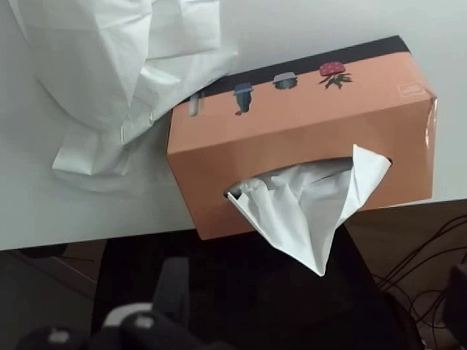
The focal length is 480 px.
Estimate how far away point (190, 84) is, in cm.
47.8
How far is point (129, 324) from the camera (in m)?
0.11
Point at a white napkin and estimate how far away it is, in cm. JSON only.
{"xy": [301, 198], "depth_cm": 43.0}
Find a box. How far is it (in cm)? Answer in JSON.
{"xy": [286, 113], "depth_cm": 42.6}
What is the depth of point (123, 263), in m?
0.84
